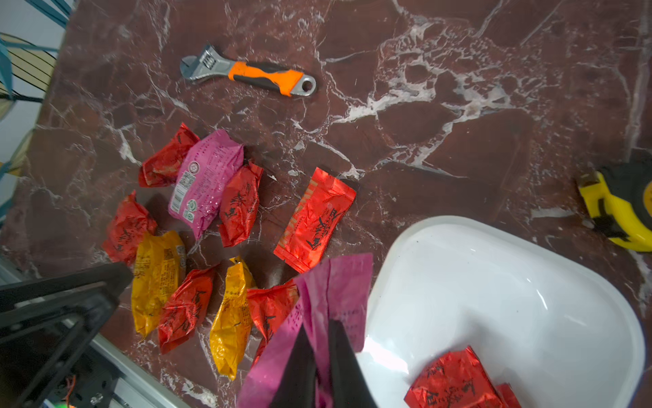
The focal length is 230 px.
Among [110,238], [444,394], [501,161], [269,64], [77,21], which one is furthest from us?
[77,21]

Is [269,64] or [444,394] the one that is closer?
[444,394]

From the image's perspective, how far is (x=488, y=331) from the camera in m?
0.217

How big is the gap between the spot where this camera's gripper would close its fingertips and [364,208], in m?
0.173

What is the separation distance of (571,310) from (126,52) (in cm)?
63.3

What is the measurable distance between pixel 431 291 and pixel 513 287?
0.234 ft

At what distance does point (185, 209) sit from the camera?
0.921 ft

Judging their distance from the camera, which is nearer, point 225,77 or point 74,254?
point 225,77

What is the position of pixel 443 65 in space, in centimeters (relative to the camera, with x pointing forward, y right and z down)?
(24.4, 13.2, -13.4)

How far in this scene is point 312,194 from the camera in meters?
0.260

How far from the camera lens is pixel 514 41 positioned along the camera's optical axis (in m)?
0.229

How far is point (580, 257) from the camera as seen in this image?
20.5 cm

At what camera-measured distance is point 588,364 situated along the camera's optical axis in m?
0.199

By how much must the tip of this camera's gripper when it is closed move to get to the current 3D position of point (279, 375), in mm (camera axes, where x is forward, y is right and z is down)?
(1, -18, 17)

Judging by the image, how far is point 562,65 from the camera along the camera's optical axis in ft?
0.714

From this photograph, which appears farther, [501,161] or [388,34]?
[388,34]

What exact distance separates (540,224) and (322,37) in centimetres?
29.7

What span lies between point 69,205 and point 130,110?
18.1cm

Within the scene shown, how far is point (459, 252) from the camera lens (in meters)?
0.228

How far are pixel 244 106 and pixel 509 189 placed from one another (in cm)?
31.3

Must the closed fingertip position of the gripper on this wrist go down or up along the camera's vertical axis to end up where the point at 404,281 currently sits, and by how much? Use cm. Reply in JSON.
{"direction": "down", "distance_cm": 2.8}

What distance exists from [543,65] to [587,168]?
100 millimetres

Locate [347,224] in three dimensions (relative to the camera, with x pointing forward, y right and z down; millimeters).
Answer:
(260, 31, 25)

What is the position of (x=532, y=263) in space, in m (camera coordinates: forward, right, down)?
(0.213, 0.198, 0.055)

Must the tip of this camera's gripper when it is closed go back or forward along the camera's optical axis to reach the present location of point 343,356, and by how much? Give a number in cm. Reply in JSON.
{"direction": "back", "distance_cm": 2.3}

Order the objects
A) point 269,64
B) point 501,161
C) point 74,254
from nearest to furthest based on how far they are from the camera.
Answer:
1. point 501,161
2. point 269,64
3. point 74,254

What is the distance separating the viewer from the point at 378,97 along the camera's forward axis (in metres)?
0.259
